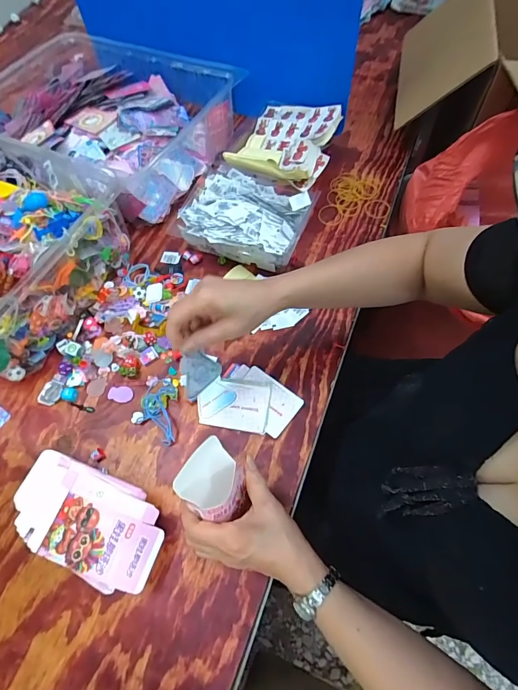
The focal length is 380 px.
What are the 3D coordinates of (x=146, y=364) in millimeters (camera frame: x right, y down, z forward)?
(-165, 29, 551)

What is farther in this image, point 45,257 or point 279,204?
point 279,204

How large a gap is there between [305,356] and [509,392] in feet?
0.911

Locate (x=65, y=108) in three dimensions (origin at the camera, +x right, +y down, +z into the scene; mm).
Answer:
(-388, -475, 754)

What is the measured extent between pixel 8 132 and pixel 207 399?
676 mm

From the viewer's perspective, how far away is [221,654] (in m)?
0.399

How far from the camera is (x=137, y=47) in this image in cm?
73.0

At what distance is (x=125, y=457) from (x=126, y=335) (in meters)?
0.175

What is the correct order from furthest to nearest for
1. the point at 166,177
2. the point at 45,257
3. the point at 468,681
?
the point at 166,177
the point at 45,257
the point at 468,681

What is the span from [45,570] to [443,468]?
1.484 ft

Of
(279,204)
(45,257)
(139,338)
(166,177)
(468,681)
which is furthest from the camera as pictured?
(166,177)

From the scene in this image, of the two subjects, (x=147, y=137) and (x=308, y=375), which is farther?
(x=147, y=137)

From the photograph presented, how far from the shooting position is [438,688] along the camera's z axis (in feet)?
1.012

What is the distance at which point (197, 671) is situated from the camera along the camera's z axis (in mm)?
391

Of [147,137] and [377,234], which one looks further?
[147,137]

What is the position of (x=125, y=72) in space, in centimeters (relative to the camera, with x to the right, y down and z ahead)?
(-27.1, -55.6, 76.5)

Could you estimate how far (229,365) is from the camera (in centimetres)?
54.5

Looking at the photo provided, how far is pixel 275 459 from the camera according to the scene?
0.483 meters

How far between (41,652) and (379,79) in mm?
1134

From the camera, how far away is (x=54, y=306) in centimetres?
54.2

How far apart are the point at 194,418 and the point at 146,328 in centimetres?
16.4

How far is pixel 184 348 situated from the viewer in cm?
41.6

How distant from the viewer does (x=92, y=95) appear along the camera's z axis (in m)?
0.748
